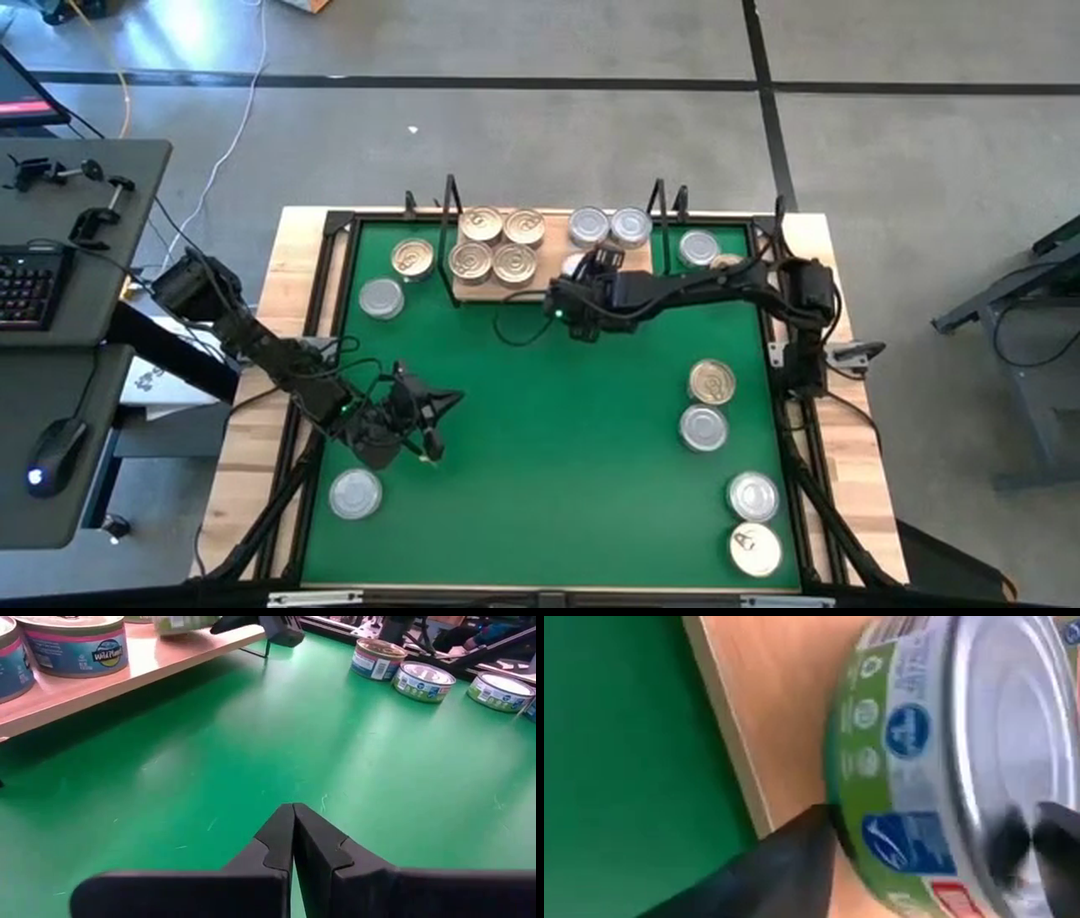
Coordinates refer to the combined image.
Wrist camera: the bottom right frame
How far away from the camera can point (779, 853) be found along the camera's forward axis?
82 mm

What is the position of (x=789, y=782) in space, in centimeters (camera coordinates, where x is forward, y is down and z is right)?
(12.4, 0.4, -0.5)

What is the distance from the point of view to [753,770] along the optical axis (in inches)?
4.75

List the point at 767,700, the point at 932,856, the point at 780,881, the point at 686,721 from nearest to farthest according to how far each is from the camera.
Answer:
the point at 780,881, the point at 932,856, the point at 767,700, the point at 686,721

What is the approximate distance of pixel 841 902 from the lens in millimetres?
133

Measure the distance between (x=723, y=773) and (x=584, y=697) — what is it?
0.146 ft

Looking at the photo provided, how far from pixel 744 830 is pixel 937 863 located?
0.279 ft

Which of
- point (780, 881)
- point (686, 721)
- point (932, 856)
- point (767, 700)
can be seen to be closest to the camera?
point (780, 881)

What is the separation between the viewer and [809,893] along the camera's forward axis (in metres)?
0.086

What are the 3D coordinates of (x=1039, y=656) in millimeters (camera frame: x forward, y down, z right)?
(112, -27, 56)

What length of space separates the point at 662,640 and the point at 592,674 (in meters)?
0.022

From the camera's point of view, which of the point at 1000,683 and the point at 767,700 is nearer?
the point at 1000,683

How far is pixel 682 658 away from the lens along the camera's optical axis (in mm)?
155

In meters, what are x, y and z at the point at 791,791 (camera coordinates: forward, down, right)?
(0.125, 0.006, -0.005)

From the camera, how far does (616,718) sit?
147 millimetres

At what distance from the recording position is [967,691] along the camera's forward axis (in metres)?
0.092

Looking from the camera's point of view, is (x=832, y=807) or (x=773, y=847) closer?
(x=773, y=847)

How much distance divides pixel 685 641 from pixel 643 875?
2.77 inches

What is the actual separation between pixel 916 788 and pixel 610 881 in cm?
9.7

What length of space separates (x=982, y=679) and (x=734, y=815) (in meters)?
0.097

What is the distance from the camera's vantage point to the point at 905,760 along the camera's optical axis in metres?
0.095

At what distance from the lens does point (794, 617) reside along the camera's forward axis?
0.405ft

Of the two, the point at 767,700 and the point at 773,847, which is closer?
the point at 773,847
